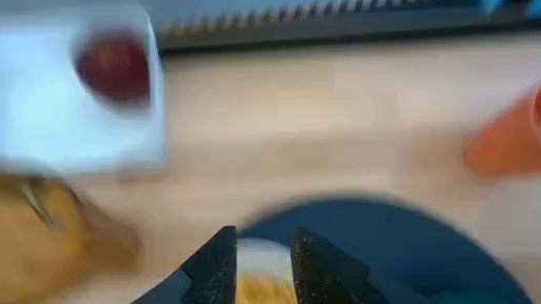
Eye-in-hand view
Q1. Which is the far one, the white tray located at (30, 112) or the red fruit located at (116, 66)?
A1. The white tray.

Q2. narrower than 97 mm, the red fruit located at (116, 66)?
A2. Yep.

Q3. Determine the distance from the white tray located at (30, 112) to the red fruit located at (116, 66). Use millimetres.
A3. 147 mm.

